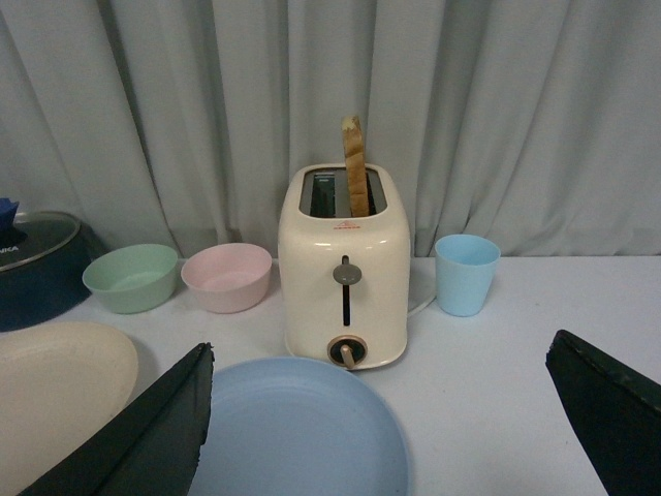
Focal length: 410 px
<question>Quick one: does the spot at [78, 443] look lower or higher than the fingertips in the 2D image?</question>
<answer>lower</answer>
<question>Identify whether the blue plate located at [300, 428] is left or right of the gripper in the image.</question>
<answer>left</answer>
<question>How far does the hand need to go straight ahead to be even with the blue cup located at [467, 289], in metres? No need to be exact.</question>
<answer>approx. 0.32 metres</answer>
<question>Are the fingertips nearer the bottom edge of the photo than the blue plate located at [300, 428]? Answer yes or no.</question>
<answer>no</answer>
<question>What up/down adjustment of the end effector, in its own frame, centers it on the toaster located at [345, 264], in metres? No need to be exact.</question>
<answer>down: 0.11 metres</answer>
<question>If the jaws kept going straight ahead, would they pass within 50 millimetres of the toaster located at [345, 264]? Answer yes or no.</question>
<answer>no</answer>
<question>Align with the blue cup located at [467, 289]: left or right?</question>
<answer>right</answer>
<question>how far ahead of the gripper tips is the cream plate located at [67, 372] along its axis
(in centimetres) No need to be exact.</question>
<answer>approx. 23 centimetres</answer>
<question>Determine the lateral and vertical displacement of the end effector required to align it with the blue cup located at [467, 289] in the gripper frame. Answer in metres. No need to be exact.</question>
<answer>right: 0.15 metres and down: 0.21 metres</answer>
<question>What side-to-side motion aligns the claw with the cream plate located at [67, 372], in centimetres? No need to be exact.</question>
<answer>left: 29 centimetres</answer>
